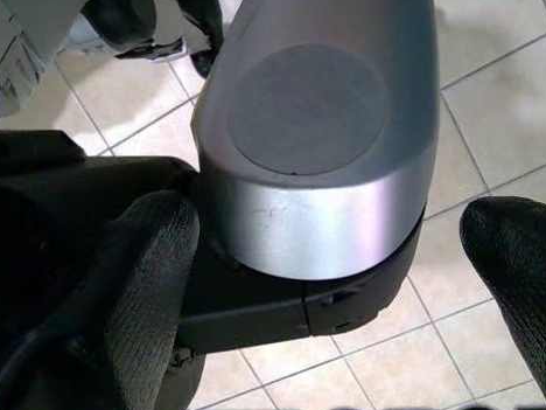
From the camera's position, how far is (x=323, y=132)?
0.397 ft

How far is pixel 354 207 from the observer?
0.120 m

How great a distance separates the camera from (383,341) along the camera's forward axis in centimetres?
83.0

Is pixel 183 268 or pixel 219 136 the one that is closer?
pixel 183 268

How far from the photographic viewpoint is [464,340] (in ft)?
2.623

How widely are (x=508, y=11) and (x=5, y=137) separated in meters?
0.647

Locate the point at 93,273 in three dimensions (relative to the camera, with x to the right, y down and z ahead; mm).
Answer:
(-26, 10, 71)

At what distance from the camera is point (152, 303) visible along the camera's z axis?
0.263 feet

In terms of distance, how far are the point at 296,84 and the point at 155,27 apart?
0.336m

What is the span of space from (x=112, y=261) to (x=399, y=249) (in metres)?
0.084

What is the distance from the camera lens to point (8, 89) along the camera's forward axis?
9.97 inches

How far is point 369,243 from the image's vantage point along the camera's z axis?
0.127m

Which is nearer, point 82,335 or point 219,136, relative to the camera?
point 82,335

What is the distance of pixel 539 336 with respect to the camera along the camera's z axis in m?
0.076

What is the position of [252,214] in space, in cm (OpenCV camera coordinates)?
(-0.5, 0.2, 12.7)

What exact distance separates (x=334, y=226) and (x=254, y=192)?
0.022 m

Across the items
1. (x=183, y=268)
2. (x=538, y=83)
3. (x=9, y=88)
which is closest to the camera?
(x=183, y=268)

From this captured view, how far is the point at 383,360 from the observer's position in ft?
2.768

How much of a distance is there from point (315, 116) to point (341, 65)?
0.054 feet

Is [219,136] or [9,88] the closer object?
[219,136]

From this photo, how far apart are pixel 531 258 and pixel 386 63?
6.9 centimetres

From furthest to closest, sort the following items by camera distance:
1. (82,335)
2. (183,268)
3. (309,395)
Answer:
(309,395), (183,268), (82,335)

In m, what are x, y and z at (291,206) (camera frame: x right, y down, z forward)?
(0.005, 0.000, 0.121)
